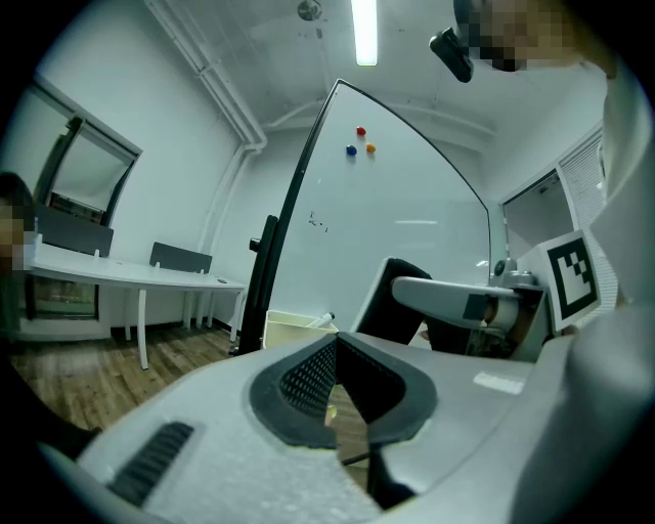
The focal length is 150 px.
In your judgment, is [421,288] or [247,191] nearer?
[421,288]

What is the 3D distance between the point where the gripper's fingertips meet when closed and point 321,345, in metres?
0.026

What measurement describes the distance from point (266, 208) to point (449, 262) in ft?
6.913

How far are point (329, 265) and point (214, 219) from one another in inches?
92.28

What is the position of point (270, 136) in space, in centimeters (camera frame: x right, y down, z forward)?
(-101.1, -212.1, 212.3)

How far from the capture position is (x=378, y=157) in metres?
0.372

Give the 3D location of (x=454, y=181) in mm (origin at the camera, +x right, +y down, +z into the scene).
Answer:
(578, -365, 552)

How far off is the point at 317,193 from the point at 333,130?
0.198 m

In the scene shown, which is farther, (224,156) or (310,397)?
(224,156)

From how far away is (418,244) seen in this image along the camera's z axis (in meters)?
0.410

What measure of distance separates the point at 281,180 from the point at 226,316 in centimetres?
211.7

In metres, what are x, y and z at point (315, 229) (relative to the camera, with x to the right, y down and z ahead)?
(-0.028, -0.061, 0.301)

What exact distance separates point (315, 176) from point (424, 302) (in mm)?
307

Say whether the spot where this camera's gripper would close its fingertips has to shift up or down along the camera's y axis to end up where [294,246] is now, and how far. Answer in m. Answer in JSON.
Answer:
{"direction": "up", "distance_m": 0.080}

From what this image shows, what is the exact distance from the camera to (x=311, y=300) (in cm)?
29.2

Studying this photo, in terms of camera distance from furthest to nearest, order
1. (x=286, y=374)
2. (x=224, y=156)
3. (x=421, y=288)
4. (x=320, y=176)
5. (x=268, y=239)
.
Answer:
(x=224, y=156) → (x=320, y=176) → (x=268, y=239) → (x=421, y=288) → (x=286, y=374)

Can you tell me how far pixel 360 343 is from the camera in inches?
3.47

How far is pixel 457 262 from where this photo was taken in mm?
509

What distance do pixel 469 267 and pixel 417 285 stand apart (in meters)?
0.704

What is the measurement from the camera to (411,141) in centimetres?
44.4

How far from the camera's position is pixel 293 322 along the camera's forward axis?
0.269m

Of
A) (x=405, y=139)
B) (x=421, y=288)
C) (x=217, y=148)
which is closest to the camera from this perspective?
(x=421, y=288)

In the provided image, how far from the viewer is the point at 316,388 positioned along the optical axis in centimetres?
7.4

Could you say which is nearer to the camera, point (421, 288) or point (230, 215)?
point (421, 288)

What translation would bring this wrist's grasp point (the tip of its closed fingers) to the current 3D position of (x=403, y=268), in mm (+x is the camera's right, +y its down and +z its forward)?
(62, -46, 28)

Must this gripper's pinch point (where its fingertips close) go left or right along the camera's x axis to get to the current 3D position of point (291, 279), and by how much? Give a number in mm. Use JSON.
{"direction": "left", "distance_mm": 80}

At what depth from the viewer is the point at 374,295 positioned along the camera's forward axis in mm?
141
